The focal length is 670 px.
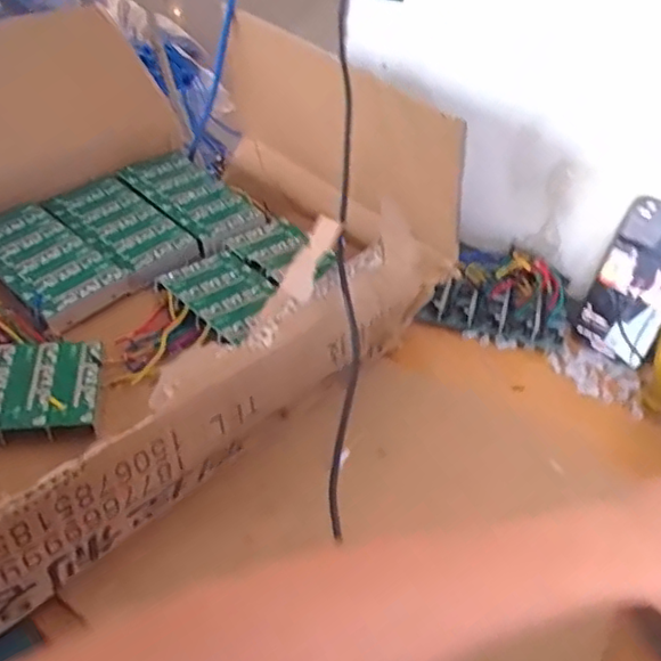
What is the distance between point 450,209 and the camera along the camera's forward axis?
25.05 inches

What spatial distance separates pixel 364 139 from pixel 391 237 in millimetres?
97

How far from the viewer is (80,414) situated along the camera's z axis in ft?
1.641

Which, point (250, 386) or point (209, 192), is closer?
point (250, 386)

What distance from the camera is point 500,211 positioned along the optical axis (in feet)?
2.558

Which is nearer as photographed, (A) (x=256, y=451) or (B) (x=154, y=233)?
(A) (x=256, y=451)

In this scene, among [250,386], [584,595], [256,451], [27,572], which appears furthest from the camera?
[256,451]

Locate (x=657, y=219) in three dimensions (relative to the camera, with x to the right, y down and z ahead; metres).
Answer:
(0.320, -0.110, 0.654)

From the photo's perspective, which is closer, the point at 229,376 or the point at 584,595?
the point at 584,595

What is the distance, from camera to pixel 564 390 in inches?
25.93

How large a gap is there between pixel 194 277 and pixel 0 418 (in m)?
0.204

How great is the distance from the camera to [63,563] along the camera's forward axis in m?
0.440

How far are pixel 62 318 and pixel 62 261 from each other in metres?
0.063

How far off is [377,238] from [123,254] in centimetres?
25.4

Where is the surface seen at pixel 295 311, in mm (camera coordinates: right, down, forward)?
(-26, -15, 506)

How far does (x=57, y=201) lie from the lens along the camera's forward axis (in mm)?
684

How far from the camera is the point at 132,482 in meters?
0.444

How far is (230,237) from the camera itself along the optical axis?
2.217ft

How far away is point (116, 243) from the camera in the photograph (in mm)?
652

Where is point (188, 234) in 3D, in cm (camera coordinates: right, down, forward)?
(-14.0, -9.6, 66.0)

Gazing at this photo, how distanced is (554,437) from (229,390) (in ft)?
0.988

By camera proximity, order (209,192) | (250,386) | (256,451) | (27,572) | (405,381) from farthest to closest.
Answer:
(209,192) → (405,381) → (256,451) → (250,386) → (27,572)

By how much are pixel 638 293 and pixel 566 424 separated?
16.1 cm
